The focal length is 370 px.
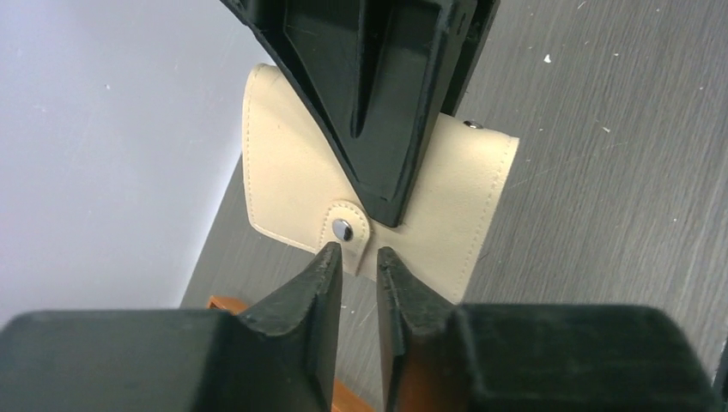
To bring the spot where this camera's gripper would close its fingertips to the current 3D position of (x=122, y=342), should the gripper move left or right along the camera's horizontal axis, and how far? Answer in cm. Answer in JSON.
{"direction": "left", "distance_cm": 1.9}

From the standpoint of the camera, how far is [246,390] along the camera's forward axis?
4.0cm

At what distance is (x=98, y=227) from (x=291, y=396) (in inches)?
26.82

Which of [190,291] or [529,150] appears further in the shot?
[190,291]

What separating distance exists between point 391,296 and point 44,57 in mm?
651

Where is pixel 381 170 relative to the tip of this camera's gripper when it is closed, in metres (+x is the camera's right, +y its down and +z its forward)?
(0.008, -0.031, -0.025)

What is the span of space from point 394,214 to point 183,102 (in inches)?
25.00

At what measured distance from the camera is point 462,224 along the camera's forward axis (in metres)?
0.127

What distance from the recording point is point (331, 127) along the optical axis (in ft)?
0.408

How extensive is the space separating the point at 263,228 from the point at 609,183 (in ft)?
1.014

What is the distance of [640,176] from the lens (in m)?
0.316

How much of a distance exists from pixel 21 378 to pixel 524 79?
454 mm

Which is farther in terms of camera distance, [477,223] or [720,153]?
[720,153]

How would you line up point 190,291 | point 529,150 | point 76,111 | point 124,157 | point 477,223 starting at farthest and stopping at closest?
point 190,291 → point 124,157 → point 76,111 → point 529,150 → point 477,223

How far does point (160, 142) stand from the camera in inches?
24.85

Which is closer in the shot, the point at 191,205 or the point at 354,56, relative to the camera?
the point at 354,56

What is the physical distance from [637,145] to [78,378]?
15.79 inches

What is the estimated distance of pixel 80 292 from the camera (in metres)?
0.599

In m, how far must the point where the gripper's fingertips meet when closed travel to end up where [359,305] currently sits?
0.318

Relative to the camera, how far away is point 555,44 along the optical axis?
39.5 centimetres

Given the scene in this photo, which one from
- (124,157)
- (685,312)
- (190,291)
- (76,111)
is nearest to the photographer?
(685,312)

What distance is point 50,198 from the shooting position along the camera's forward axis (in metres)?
0.545

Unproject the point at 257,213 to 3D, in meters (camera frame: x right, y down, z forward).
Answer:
(-0.049, 0.002, 0.172)

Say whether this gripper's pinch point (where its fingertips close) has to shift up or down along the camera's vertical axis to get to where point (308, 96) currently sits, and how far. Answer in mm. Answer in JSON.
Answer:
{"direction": "up", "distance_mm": 54}

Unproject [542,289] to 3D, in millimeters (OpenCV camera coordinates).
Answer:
(163, 74, 336)

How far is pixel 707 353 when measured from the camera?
26.2cm

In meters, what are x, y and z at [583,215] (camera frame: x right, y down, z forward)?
(0.199, 0.006, 0.333)
